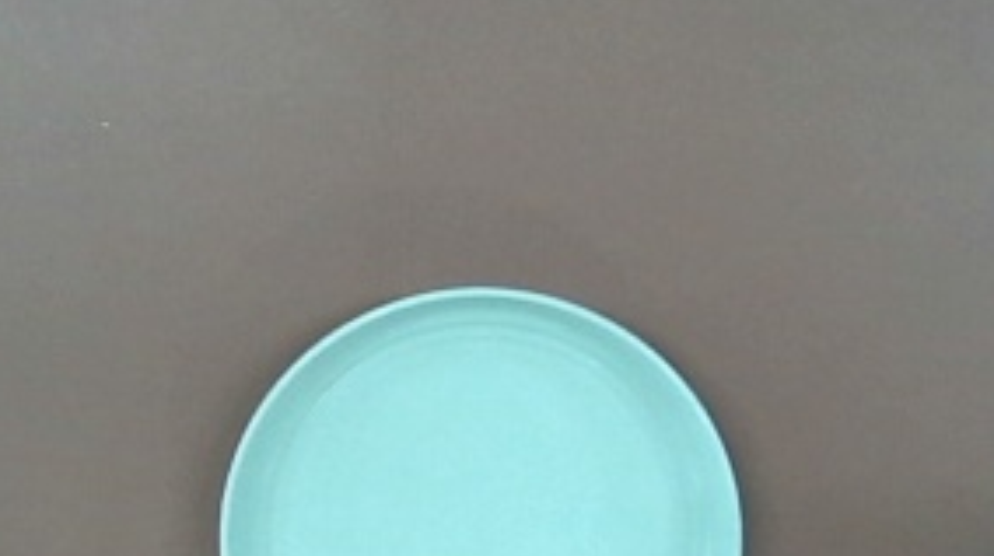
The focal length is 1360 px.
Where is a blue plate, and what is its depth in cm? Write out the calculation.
Pixel: (484, 526)
Opposite edges: (222, 540), (740, 540)
Size in the image = 740 − 222 = 518 px
True size ≈ 19.8 cm
Depth = focal length × true size ÷ size in the image = 1360 × 19.8 ÷ 518 = 52.0 cm
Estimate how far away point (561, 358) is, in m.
0.513
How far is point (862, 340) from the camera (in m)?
0.520
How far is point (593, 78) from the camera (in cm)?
50.2
